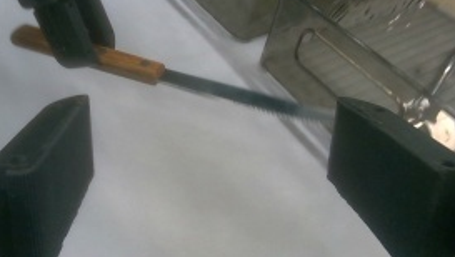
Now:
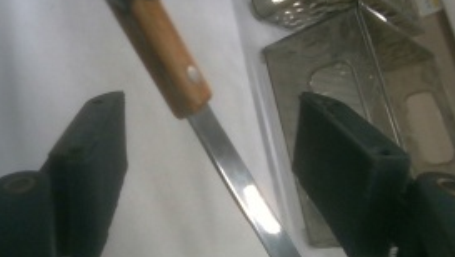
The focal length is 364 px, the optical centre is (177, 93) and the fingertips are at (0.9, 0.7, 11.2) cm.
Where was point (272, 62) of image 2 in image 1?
[272, 66]
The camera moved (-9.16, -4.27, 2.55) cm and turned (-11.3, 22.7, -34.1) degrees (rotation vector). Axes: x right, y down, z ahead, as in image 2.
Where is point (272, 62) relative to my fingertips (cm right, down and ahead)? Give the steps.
Same point in image 1: (272, 66)
Lens distortion: small
Corrected for the turn = (272, 66) rotated by (11.3, -22.7, 34.1) degrees = (154, 13)
Parallax in x = 154 - 272 = -118 px
Pixels from centre = 154 - 177 = -23 px
Depth = (focal length * move right - pixels from centre * move ahead) / parallax = (364 * (-9.16) - (-23) * 2.55) / (-118) = (-3334.24 - (-58.65)) / (-118) = -3275.59 / (-118) = 27.8 cm
Right of the camera = (x - centre x) * depth / focal length = (272 - 177) * 27.8 / 364 = 7.3 cm
Down from the camera = (y - centre y) * depth / focal length = (62 - 93) * 27.8 / 364 = -2.4 cm
Offset = (right, down, depth) - fingertips = (7.3, -2.4, 27.8) - (0.9, 0.7, 11.2) = (6.4, -3.1, 16.6) cm
Between the fingers? no
